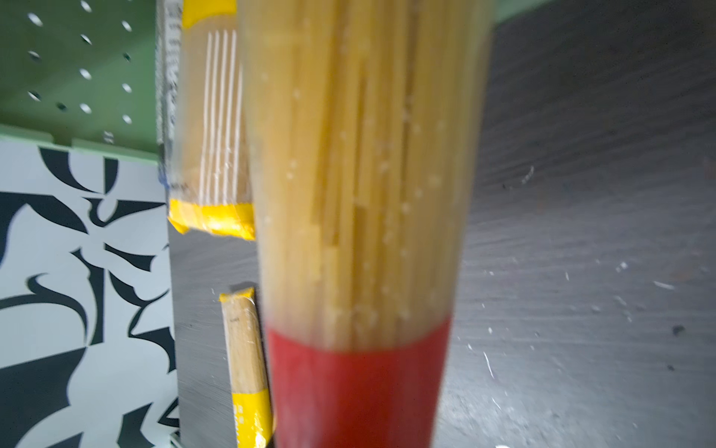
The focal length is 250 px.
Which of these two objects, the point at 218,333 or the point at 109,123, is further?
the point at 218,333

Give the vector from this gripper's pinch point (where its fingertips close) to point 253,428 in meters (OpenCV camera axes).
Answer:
(-0.128, 0.222, 0.265)

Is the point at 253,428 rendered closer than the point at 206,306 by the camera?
Yes

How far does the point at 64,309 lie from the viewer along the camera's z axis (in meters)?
0.554

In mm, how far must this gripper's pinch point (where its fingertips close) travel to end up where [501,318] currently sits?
151

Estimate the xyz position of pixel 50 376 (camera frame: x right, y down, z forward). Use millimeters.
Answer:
(-617, 296, 524)

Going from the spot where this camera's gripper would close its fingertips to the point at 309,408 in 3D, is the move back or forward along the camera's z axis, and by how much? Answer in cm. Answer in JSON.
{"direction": "back", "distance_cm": 2.8}

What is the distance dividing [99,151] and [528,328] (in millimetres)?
378

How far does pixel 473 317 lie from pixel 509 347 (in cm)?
2.9

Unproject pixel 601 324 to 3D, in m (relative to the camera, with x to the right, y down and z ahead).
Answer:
(0.159, 0.056, 0.154)

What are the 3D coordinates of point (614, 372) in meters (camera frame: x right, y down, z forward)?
(0.163, 0.082, 0.150)

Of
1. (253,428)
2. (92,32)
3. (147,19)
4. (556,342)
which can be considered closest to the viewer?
(556,342)

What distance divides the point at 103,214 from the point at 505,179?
0.849m

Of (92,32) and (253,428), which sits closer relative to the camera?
(92,32)

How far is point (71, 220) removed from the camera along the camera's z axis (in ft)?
1.915

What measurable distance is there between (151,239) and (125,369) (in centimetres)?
30.8

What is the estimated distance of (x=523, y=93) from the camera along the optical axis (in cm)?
17.9

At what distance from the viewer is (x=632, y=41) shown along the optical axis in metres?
0.146

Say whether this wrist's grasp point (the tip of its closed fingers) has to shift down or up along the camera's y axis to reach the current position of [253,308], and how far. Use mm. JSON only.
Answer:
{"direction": "down", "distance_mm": 69}

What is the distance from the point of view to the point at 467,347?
201 mm

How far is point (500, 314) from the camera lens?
187 mm

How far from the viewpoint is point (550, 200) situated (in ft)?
0.554

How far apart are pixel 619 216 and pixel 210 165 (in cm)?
24.5

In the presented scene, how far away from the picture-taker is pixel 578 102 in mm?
160

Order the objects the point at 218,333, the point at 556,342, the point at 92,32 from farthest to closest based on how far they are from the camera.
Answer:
the point at 218,333, the point at 92,32, the point at 556,342

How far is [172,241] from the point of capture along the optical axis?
0.648 metres

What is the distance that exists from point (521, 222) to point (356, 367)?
0.567 ft
